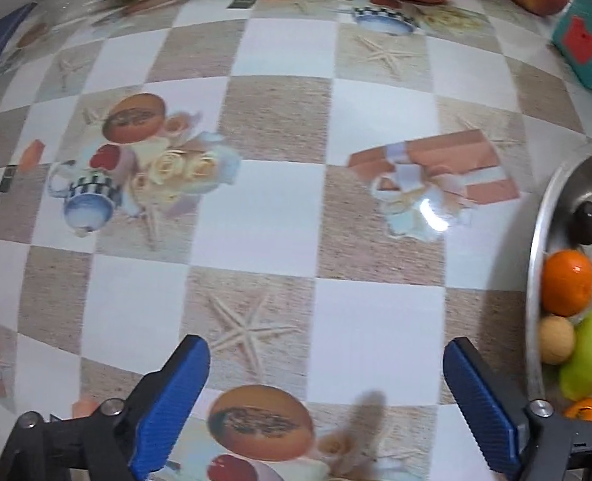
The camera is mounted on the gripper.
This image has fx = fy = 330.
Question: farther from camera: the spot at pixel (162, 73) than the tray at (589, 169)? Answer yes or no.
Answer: Yes.

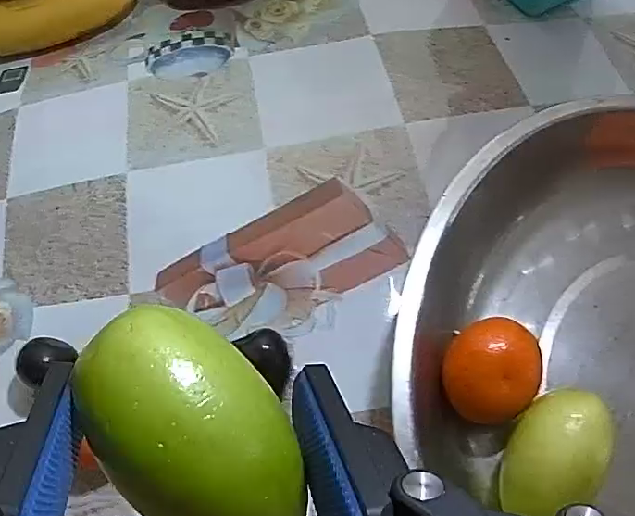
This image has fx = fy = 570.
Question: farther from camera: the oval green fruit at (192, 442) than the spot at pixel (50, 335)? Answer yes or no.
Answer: No.

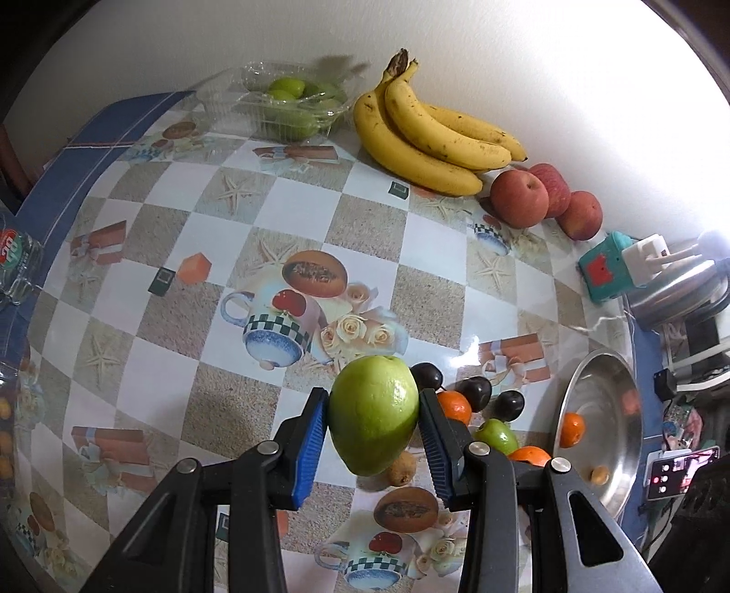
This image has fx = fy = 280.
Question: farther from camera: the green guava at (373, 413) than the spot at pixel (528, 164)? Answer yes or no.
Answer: No.

